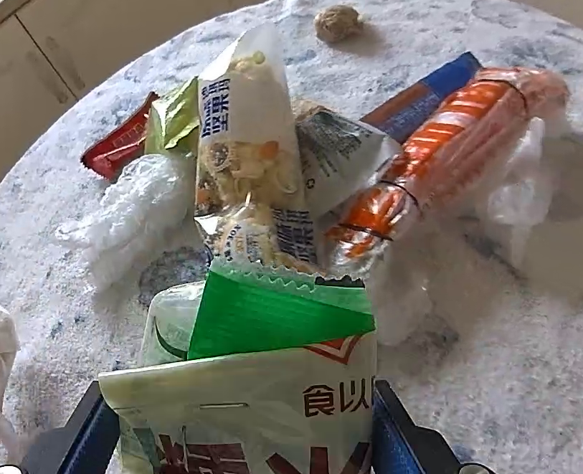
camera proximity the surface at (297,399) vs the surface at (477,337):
the surface at (297,399)
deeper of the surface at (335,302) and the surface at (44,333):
the surface at (44,333)
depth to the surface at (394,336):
163 mm
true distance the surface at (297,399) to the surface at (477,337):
97 mm
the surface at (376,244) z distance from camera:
161 mm
